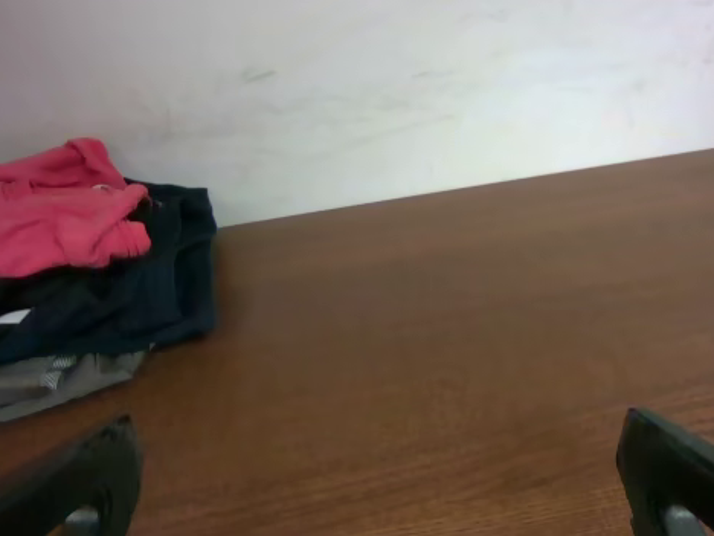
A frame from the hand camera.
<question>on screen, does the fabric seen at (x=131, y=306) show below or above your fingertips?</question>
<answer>Above.</answer>
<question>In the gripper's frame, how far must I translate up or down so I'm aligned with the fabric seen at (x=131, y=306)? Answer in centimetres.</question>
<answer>Down 12.2 centimetres.</answer>
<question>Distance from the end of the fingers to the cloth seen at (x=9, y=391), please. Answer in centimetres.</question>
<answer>37.0 centimetres.</answer>
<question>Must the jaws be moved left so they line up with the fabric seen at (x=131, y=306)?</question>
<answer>Yes.</answer>
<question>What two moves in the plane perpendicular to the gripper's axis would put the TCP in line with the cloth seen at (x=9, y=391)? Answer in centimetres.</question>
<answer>Left 26.5 centimetres and down 16.3 centimetres.</answer>
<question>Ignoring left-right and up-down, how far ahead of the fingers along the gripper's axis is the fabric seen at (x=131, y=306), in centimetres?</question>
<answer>25.0 centimetres.</answer>
